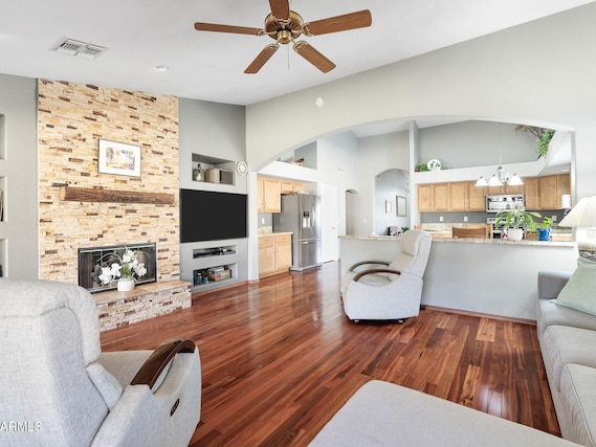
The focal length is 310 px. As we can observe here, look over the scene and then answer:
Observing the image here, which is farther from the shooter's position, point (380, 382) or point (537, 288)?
point (537, 288)

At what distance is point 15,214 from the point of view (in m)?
3.33

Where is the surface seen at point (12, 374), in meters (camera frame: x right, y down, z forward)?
(-0.76, 0.40, 0.83)

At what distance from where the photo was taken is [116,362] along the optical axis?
1.57 m

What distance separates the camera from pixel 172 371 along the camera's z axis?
1.43 meters

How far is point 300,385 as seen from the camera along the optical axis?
2176 mm

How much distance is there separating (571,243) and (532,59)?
2.02 m

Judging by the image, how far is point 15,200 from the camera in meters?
3.33

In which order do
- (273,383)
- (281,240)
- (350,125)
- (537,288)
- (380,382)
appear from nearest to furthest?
(380,382), (273,383), (537,288), (350,125), (281,240)

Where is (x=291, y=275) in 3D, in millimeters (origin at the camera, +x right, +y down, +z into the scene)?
(-129, 1109, 6506)

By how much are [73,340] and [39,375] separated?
0.10m

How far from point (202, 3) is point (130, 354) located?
275 cm

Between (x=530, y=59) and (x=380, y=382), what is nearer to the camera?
(x=380, y=382)

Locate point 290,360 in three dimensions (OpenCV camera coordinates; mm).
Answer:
(-60, 1145, 2562)

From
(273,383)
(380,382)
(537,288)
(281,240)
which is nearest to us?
(380,382)

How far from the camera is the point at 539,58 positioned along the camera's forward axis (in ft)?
10.7

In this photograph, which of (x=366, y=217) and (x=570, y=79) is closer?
(x=570, y=79)

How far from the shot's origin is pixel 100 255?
3968 millimetres

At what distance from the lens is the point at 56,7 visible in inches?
93.7

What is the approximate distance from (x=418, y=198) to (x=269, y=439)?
715cm

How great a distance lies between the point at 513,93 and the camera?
3.40 meters

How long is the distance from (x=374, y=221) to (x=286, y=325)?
6.05 m

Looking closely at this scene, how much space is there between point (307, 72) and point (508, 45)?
2.37 meters
